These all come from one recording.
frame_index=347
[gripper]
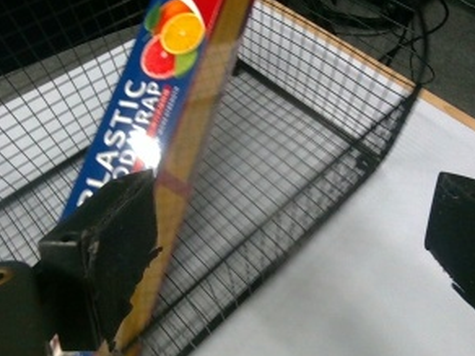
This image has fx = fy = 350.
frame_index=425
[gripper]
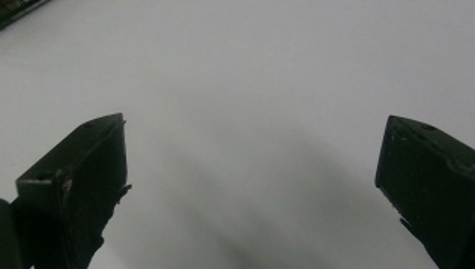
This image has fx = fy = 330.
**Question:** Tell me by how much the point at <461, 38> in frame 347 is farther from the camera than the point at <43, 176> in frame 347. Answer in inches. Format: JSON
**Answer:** {"result_in": 41.7}

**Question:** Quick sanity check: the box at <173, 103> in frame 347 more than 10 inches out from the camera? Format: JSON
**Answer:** {"result": false}

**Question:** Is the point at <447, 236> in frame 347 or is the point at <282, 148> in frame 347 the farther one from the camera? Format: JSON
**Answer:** {"result": "point at <282, 148> in frame 347"}

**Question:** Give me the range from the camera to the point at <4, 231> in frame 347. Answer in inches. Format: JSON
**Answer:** {"result_in": 11.7}

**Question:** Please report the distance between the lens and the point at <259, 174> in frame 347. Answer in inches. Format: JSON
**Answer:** {"result_in": 12.5}

